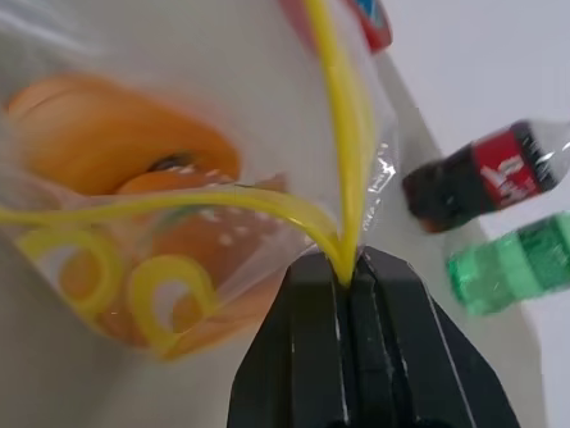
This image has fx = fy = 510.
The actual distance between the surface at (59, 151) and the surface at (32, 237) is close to 0.026m.
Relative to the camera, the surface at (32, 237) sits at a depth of 0.117m.
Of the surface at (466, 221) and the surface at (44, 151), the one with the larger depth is the surface at (466, 221).
